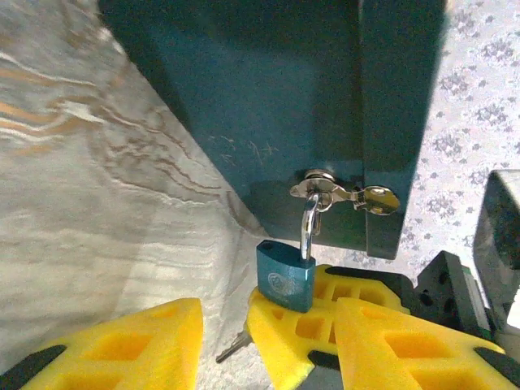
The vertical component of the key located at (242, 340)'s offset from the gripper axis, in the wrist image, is 5.5 cm down.
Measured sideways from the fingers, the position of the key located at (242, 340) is 1.2 cm to the left.
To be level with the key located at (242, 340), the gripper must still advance 3.7 cm.
